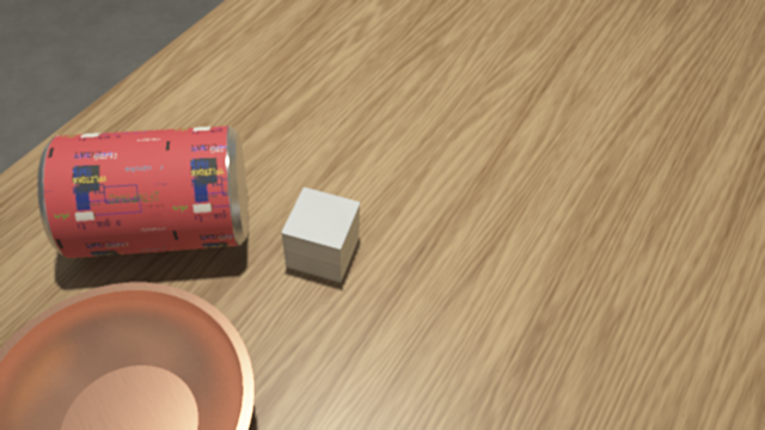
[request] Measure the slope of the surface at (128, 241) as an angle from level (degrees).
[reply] 89°
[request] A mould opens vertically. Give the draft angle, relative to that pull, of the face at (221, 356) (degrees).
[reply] 37°
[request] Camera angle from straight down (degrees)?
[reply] 37°
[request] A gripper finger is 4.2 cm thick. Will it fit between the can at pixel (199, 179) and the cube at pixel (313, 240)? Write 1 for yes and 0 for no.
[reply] 0
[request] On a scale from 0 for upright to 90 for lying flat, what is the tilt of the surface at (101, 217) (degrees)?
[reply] 29°
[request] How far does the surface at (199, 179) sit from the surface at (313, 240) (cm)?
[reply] 7.4 cm
